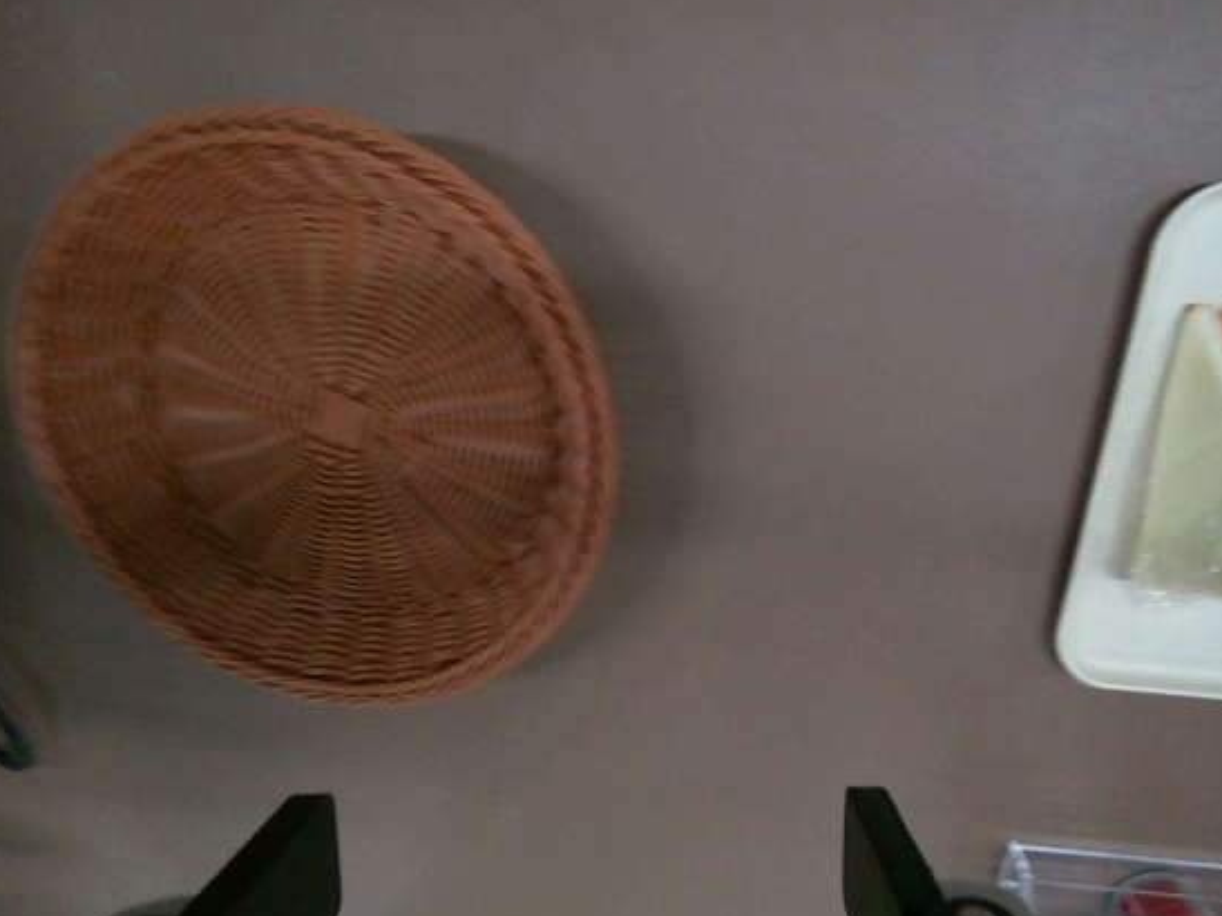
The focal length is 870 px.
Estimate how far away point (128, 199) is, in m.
0.386
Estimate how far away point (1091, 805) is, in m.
0.522
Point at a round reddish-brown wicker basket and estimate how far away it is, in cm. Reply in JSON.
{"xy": [313, 401], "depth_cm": 44.3}
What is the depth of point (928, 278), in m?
0.419
